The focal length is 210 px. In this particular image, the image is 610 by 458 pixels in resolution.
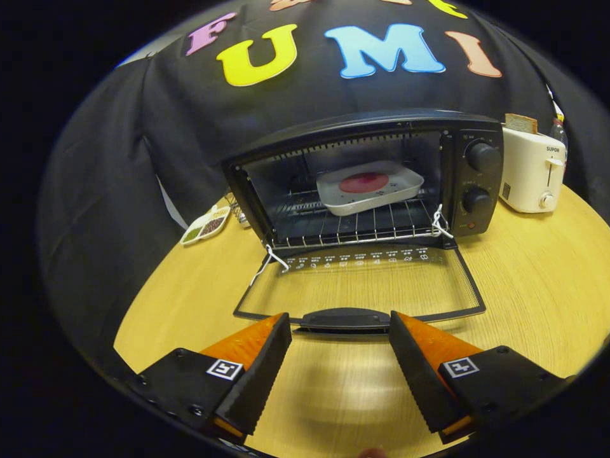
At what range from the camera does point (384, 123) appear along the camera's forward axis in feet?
0.527

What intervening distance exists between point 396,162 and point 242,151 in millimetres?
252

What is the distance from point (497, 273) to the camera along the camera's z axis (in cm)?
15.8

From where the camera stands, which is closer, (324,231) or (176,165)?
(324,231)

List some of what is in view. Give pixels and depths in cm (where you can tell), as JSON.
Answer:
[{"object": "black toaster oven", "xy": [368, 177], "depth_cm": 30.6}, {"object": "round wooden table", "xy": [541, 280]}, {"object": "white pop-up toaster", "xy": [531, 168]}]

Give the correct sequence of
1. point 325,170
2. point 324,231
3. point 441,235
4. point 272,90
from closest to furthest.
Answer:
1. point 441,235
2. point 324,231
3. point 325,170
4. point 272,90

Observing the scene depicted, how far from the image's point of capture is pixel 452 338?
79 mm

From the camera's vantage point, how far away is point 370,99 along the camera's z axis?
493mm

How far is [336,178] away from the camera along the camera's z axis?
1.107ft

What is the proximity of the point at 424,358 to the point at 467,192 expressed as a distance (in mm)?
203

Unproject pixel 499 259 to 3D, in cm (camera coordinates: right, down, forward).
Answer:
(23.7, 4.1, 17.1)

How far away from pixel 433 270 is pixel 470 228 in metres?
0.082

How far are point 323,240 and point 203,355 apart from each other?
0.207 metres

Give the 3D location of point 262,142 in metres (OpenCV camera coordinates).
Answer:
(-0.057, -0.121, 0.233)

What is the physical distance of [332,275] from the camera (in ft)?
0.831

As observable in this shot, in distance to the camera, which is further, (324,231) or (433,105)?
(433,105)

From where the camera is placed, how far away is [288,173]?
38.0cm

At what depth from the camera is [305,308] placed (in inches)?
8.89
